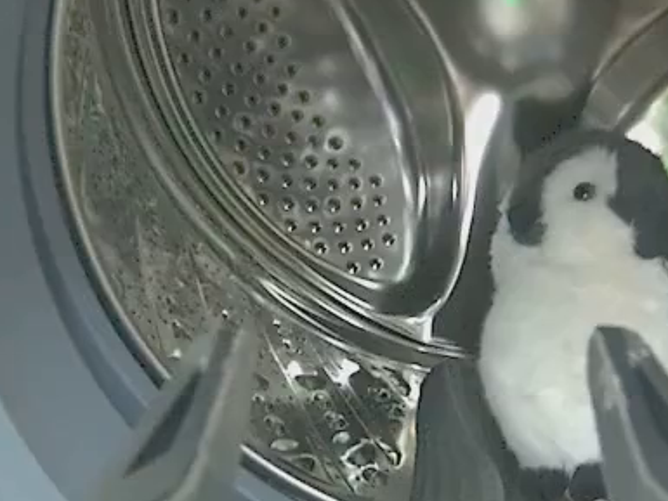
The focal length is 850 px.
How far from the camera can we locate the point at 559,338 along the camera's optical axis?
450mm

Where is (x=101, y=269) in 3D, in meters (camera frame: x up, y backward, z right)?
(-0.007, -0.295, -0.078)

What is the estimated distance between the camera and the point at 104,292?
0.967ft

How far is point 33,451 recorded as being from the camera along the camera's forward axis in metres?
0.23

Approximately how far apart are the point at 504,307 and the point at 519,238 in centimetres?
4.4

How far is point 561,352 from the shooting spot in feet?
1.46

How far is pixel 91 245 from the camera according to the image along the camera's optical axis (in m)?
0.29

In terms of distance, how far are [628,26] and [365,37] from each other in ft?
0.54

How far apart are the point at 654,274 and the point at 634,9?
0.18 m

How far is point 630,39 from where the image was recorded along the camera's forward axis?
0.52 m

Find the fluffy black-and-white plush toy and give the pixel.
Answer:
[575,309]

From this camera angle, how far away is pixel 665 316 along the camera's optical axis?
43.3 centimetres

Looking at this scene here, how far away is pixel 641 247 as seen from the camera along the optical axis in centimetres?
45.3

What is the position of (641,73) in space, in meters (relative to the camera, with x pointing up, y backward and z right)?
(0.113, -0.532, 0.196)
